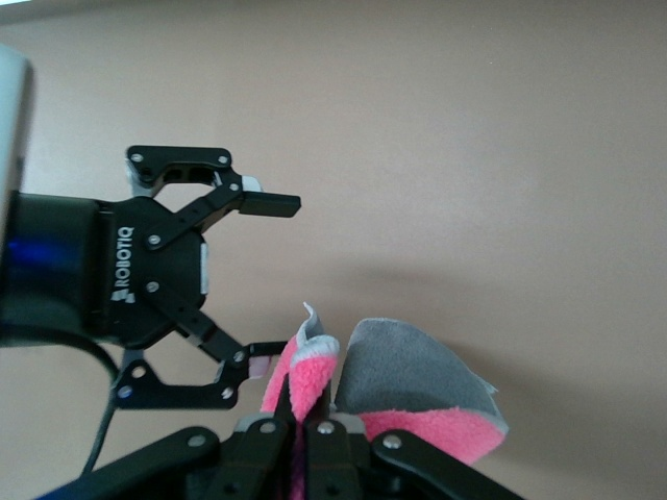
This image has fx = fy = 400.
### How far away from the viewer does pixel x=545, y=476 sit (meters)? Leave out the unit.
0.434

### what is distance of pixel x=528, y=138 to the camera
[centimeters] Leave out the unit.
44.9

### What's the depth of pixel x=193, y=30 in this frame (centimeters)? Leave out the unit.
63.6

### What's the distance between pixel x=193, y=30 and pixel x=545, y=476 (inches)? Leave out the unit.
30.6

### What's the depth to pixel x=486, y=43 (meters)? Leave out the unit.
0.468

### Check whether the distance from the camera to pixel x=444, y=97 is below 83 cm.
yes

